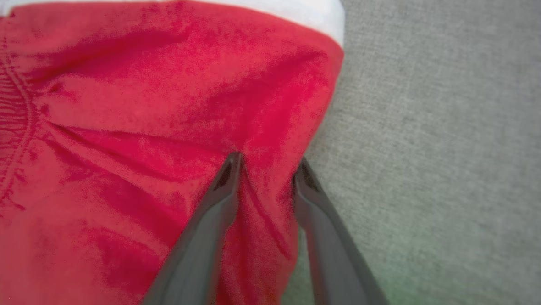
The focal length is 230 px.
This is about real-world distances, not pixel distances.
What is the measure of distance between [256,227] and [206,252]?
33 mm

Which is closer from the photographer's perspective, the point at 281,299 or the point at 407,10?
the point at 281,299

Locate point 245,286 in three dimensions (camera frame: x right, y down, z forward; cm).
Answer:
(-1.0, 5.4, 9.1)

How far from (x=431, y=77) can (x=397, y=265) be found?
0.082 meters

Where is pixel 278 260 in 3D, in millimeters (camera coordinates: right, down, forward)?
(3, 44, 93)

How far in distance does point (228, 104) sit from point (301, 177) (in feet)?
0.154

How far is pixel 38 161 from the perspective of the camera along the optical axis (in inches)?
4.45

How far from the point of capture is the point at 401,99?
0.100 metres

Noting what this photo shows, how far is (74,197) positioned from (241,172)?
8.4cm

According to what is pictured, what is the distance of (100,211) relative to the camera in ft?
0.340

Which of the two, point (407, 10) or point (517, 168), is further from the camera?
point (407, 10)

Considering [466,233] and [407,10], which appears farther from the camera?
[407,10]

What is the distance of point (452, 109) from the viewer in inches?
3.77

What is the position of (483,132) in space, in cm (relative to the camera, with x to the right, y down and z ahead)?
(8.9, -0.8, 9.2)

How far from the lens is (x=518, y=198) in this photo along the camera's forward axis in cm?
8.3

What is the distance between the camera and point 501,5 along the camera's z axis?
0.362 feet

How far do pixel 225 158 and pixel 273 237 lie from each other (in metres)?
0.041

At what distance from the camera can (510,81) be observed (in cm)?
9.7

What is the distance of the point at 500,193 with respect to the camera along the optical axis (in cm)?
8.5

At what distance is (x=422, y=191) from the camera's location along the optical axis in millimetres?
88
